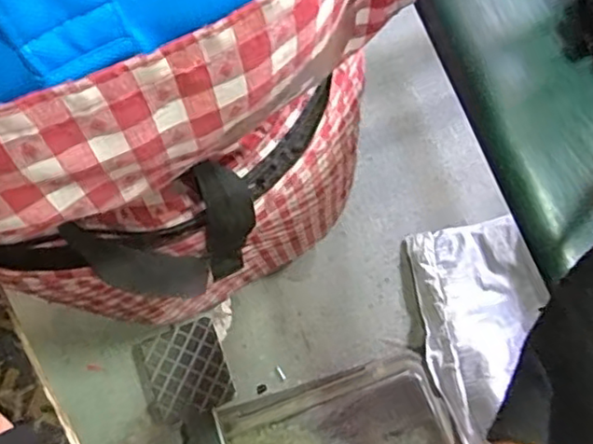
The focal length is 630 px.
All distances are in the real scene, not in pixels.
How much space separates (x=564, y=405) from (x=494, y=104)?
0.320 meters

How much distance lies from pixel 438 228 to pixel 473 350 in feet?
0.791

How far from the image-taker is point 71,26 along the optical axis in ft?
0.527

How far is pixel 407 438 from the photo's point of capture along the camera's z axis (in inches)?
43.15

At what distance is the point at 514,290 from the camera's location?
1191mm

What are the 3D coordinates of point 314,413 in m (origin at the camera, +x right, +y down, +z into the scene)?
(0.033, 0.344, 1.132)

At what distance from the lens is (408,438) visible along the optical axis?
1096 millimetres

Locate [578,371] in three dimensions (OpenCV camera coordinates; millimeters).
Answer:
(95, 51, 213)

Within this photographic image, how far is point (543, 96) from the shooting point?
19.05 inches

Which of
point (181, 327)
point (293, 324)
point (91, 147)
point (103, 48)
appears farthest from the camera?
point (293, 324)

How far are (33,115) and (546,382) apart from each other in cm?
18.7

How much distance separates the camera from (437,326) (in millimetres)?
1173

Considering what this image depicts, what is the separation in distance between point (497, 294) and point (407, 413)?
0.280m

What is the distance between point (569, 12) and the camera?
494mm

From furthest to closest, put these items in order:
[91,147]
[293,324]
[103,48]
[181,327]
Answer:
[293,324], [181,327], [91,147], [103,48]

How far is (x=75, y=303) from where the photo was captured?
0.589 m

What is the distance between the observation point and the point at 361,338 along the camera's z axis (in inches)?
47.85

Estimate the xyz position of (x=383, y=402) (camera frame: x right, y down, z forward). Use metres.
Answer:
(0.156, 0.323, 1.130)

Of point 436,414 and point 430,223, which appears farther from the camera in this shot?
point 430,223

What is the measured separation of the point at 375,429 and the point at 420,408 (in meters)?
0.088

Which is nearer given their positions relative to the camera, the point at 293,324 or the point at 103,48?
the point at 103,48

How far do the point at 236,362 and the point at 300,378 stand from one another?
0.129 m

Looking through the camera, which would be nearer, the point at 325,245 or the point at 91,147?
the point at 91,147
